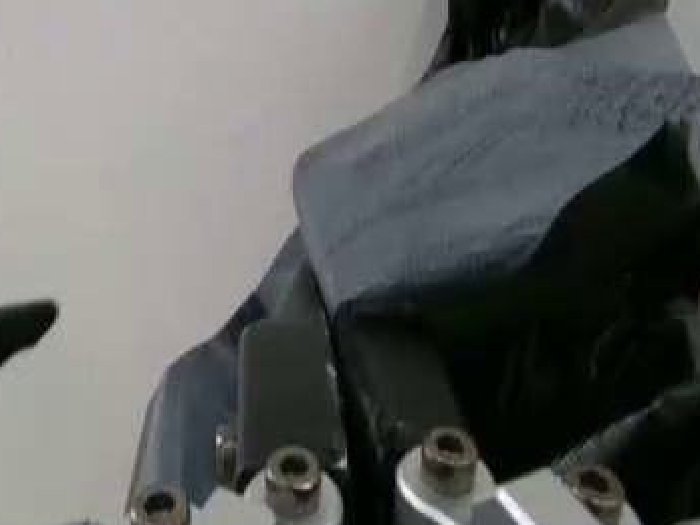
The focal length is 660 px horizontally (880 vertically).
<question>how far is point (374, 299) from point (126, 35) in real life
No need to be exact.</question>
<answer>approx. 13in</answer>
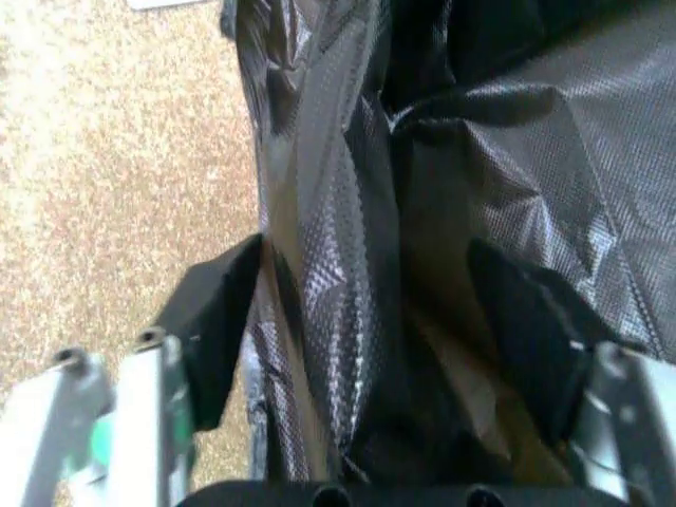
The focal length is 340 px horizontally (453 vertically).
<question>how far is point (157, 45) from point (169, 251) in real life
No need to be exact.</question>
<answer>approx. 6in</answer>
